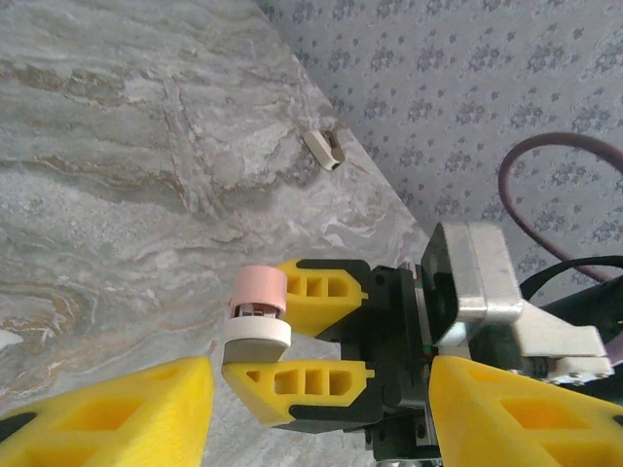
Which of these is closer to the viewer: the spot at 597,175 or the spot at 481,218?

spot at 597,175

What is the depth value of the spot at 514,229? (Unit: cm) Number only.

67.2

The spot at 281,202 is how far from the camera? (Unit: cm) Number only.

48.4

Of the spot at 589,71 and the spot at 466,299, which sits deeper in the scene?

spot at 589,71

Depth to the spot at 325,159, please. (Unit: cm) Number only.

56.9

